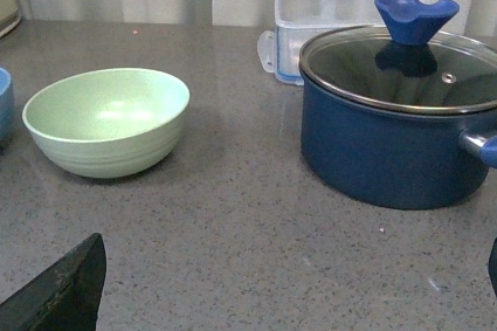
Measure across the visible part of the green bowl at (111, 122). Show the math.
Physical span ≈ 12.2 cm
Edge pixels: (25, 122), (184, 122)
Apparent span = 184 − 25 = 159 px
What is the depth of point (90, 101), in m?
0.435
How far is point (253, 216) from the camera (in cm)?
34.4
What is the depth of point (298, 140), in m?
0.440
